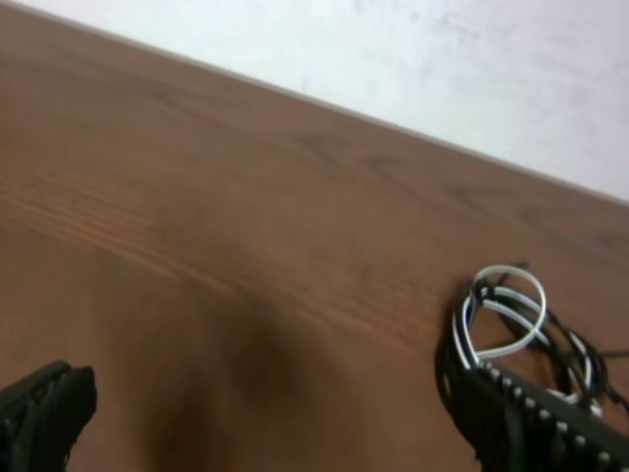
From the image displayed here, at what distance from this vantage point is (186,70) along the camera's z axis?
0.562m

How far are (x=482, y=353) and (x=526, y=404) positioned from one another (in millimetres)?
331

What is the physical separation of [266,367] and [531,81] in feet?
1.548

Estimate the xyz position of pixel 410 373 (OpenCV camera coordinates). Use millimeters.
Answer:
(78, 113, 358)

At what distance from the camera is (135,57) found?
55.1cm

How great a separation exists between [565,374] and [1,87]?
0.639 m

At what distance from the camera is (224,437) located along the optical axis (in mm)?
283

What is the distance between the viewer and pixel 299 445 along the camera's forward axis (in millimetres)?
295

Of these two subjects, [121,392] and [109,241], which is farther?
[109,241]

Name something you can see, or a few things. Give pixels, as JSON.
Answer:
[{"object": "white cable", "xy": [518, 316]}]

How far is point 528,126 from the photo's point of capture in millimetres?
586

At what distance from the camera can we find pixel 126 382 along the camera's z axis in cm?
28.5

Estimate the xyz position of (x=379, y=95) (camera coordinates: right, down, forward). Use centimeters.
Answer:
(8.5, -18.9, 58.2)

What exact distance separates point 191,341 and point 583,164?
0.576m

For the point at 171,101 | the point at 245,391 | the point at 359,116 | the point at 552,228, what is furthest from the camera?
the point at 359,116

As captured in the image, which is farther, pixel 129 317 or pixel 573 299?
pixel 573 299

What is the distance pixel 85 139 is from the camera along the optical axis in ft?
1.400

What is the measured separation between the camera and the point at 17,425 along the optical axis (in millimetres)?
72
